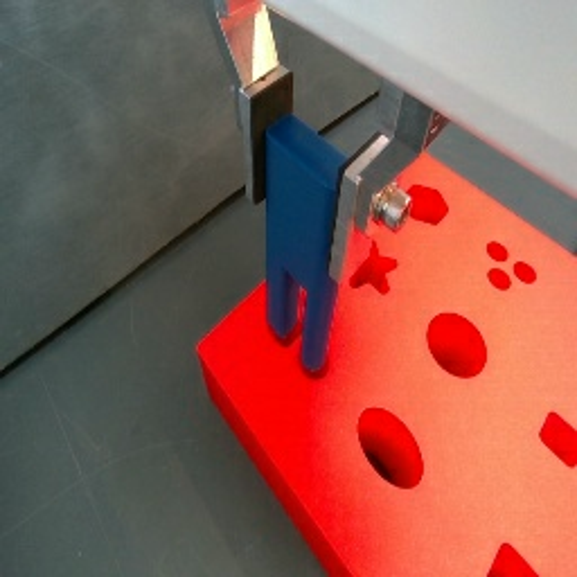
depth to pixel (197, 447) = 235 millimeters
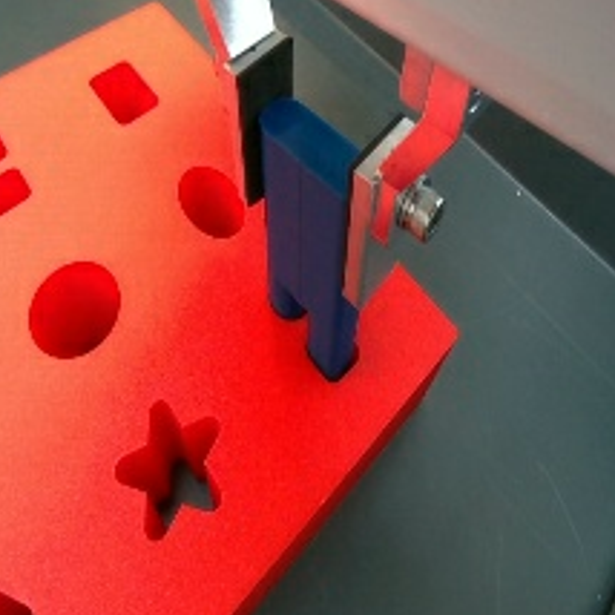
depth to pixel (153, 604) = 137 millimeters
